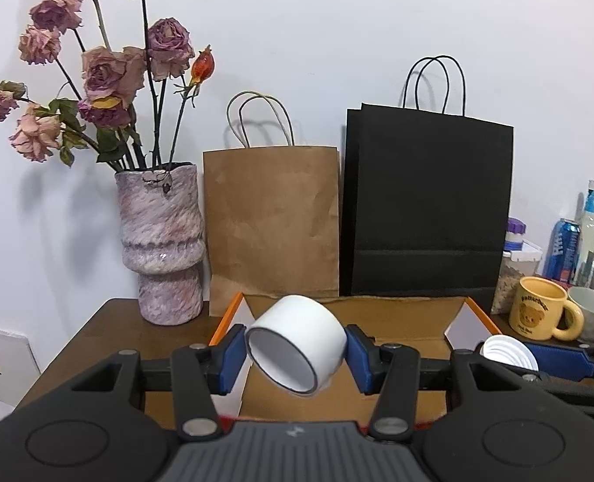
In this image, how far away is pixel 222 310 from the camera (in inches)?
19.88

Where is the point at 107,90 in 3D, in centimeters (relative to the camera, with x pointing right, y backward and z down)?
(-20.5, -28.3, -16.6)

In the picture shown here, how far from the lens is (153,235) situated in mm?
413

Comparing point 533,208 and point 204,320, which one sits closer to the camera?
point 204,320

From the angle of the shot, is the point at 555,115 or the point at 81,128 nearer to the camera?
the point at 81,128

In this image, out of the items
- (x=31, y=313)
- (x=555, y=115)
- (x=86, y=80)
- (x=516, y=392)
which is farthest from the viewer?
(x=31, y=313)

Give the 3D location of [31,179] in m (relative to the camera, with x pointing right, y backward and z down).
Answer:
(-0.550, -0.502, -0.133)

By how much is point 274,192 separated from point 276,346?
1.171ft

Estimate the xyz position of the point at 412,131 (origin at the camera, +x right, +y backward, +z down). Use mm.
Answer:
(156, -408, -150)

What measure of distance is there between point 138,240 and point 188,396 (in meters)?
0.40

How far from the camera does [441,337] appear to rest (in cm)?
43.8

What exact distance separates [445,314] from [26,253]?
83.5 cm

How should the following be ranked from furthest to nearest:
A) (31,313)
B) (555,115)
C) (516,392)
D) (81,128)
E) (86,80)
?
(31,313), (555,115), (81,128), (86,80), (516,392)

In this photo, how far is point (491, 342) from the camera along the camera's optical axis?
0.521ft

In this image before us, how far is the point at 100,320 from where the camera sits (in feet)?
1.54

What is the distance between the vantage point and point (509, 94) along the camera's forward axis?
48.5 centimetres

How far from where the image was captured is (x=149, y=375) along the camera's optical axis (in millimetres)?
90

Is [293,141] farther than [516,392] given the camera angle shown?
Yes

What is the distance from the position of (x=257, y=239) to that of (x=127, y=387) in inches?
16.35

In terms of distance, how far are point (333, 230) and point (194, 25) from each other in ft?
1.37

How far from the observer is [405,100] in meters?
0.48

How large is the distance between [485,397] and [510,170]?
474 mm

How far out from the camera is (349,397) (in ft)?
1.10
